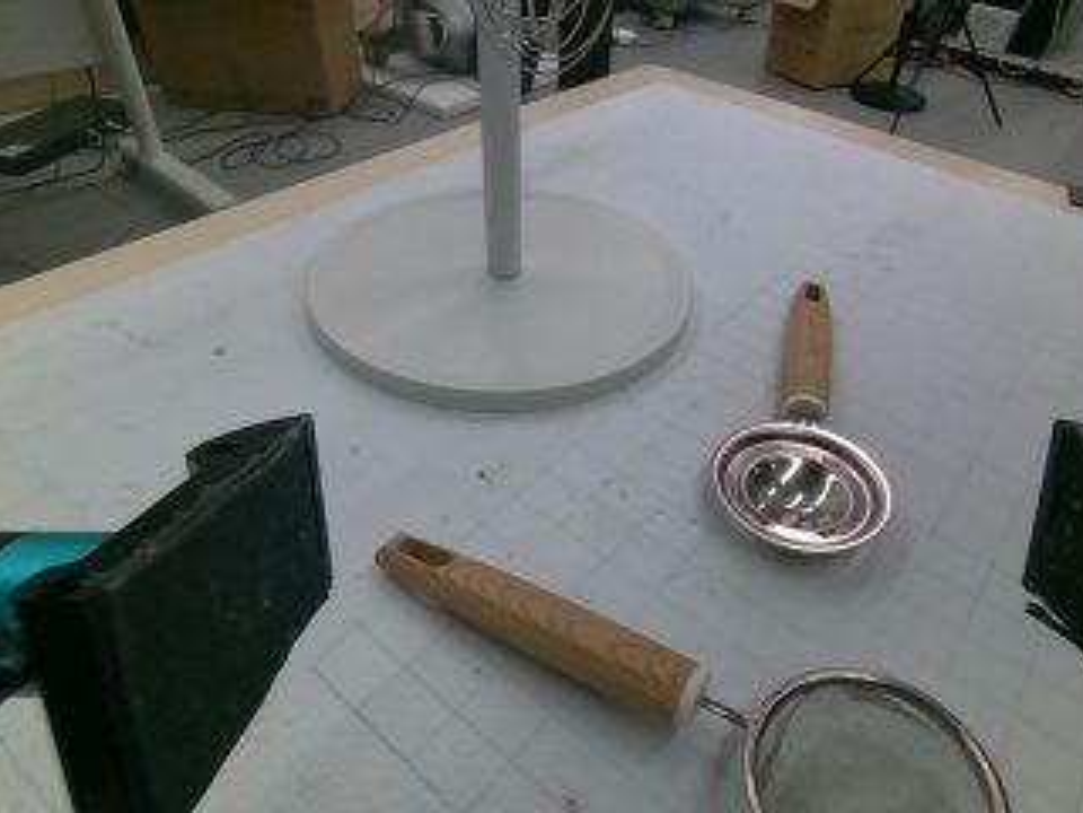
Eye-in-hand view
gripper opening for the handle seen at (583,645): 2 centimetres
